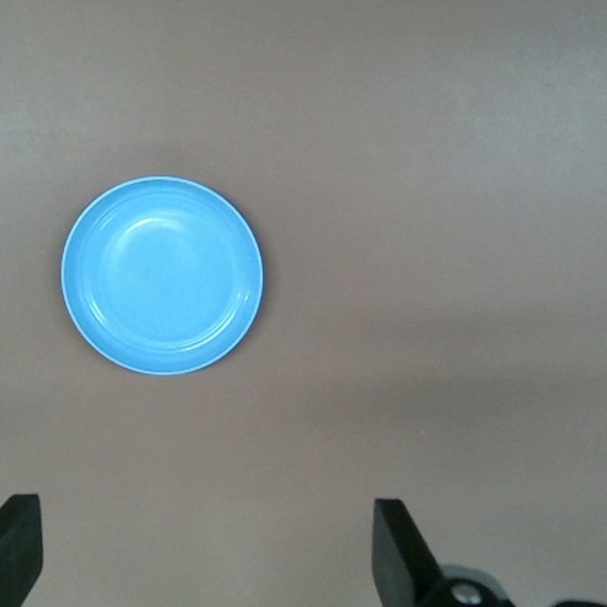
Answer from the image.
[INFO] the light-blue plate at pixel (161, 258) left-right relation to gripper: left
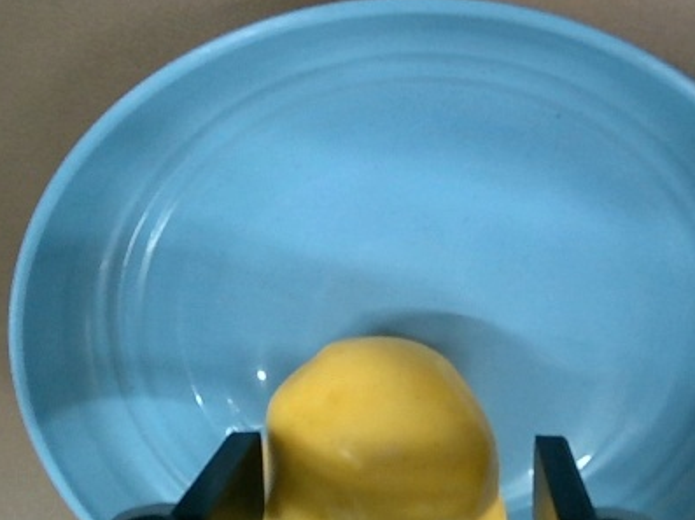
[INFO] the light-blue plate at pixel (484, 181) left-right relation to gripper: right
